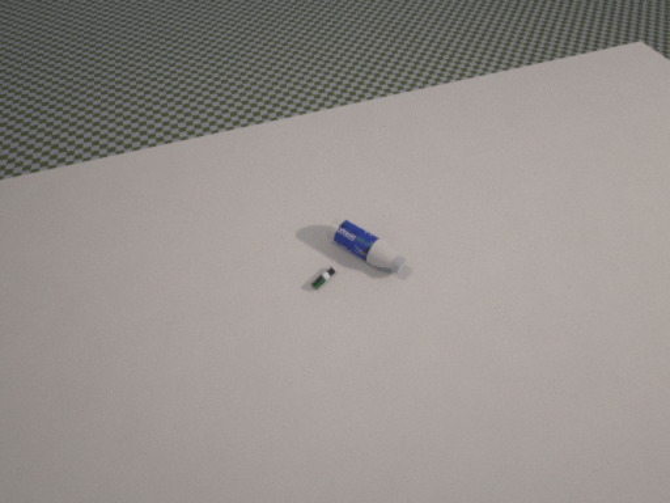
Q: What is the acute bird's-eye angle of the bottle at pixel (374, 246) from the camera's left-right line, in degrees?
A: 36°
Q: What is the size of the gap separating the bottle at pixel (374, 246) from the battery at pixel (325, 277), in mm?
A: 42 mm
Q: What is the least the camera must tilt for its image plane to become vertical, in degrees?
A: 57°
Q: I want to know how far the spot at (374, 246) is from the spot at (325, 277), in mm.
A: 101 mm
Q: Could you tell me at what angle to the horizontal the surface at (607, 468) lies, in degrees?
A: 0°
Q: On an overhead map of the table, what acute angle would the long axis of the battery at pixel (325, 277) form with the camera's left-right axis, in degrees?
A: 47°
